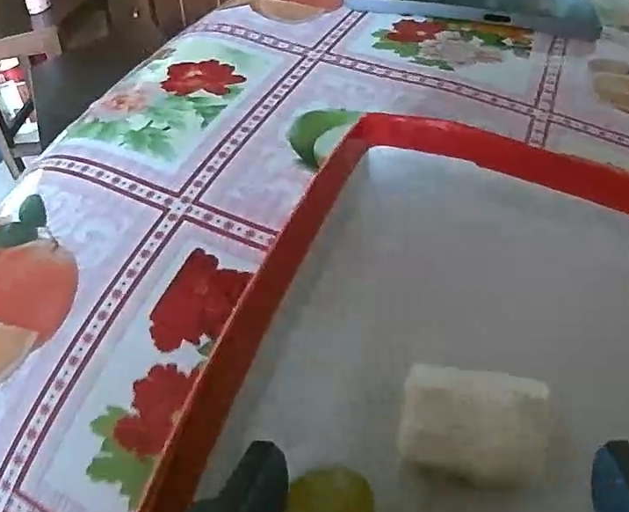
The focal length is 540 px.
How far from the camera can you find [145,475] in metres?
0.142

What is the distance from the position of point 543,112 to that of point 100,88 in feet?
2.964

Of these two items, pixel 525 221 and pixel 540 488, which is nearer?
pixel 540 488

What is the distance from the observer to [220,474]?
137mm

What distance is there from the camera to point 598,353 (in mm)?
154

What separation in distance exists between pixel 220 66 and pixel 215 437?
19.3 centimetres

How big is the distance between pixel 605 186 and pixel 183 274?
0.502 feet

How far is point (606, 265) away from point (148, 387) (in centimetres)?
16.3

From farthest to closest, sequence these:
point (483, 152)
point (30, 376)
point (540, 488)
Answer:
point (483, 152) → point (30, 376) → point (540, 488)

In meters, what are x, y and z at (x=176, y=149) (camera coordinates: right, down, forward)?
(-0.060, -0.046, 0.225)

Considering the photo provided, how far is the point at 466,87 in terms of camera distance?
0.254m

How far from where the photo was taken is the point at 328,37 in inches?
11.27

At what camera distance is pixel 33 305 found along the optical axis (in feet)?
0.578

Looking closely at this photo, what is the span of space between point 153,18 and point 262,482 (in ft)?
4.559

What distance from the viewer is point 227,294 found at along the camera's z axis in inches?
7.14

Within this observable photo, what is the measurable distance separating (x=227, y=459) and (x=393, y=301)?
2.84 inches

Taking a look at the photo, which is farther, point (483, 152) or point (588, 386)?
point (483, 152)

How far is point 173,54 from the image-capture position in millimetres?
274

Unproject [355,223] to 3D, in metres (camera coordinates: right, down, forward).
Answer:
(0.014, -0.012, 0.193)

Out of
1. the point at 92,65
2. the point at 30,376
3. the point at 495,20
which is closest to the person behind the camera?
the point at 30,376

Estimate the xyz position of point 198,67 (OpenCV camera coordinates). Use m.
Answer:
(-0.063, -0.096, 0.264)

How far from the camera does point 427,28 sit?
0.295 m
